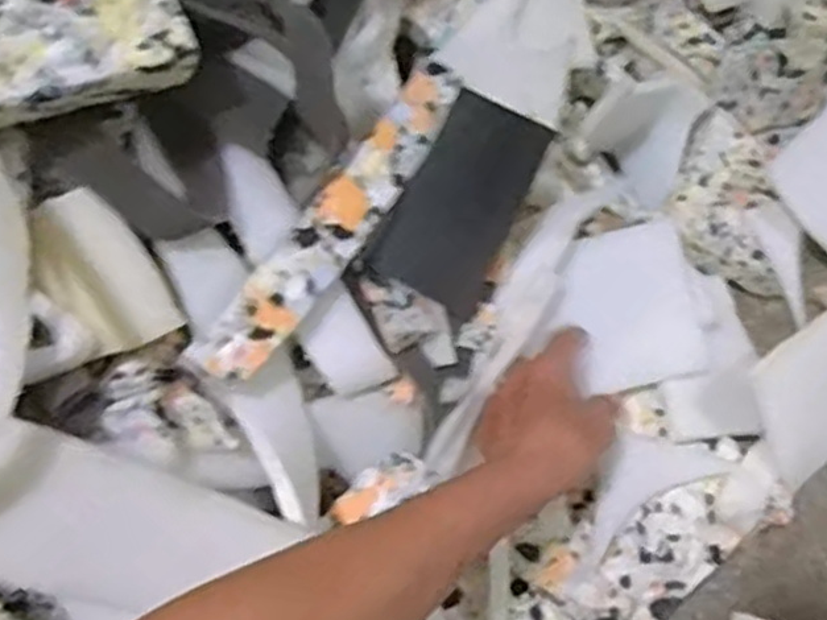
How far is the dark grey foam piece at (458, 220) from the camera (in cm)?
59.9
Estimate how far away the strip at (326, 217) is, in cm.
55.1
